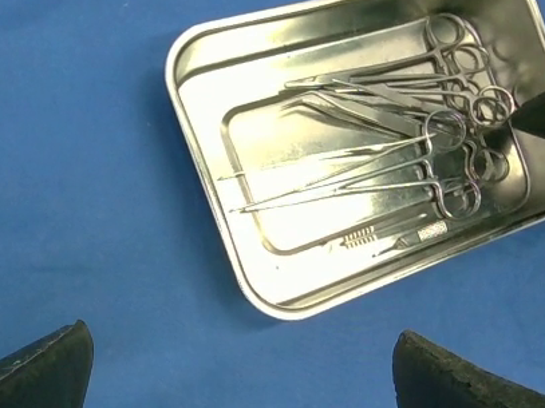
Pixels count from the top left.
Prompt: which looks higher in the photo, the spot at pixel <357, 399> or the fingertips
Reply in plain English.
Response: The fingertips are higher in the photo.

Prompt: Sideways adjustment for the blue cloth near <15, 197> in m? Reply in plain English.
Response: That's 0.120 meters left.

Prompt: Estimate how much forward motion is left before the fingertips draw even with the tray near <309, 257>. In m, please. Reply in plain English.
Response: It's 0.129 meters.

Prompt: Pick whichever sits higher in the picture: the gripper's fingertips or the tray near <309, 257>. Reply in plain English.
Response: In the picture, the tray near <309, 257> appears higher than the gripper's fingertips.

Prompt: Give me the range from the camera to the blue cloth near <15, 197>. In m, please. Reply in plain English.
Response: Somewhere near 0.276 meters.

